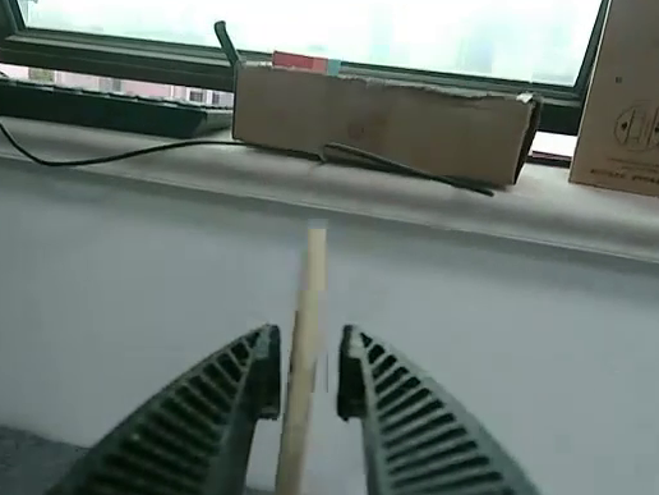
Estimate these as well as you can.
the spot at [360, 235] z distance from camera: 15.4 in
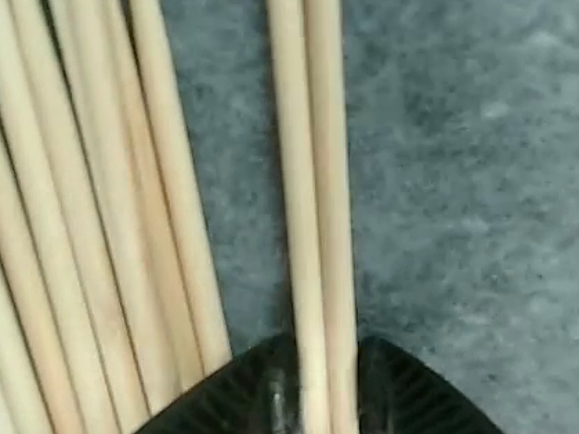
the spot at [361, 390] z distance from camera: 4.3 in
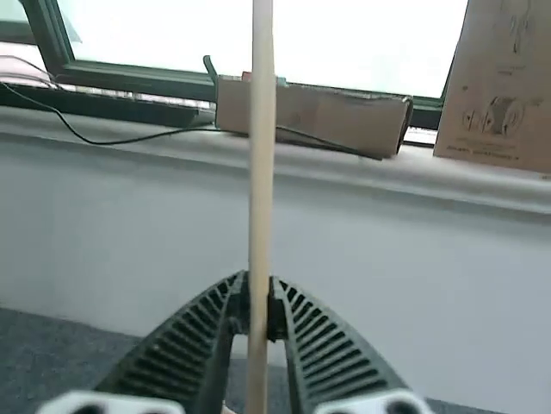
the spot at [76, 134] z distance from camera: 15.9 in
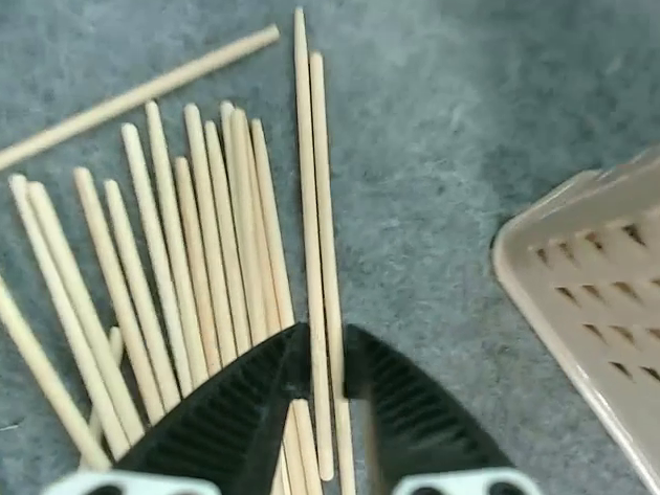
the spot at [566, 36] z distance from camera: 8.6 in
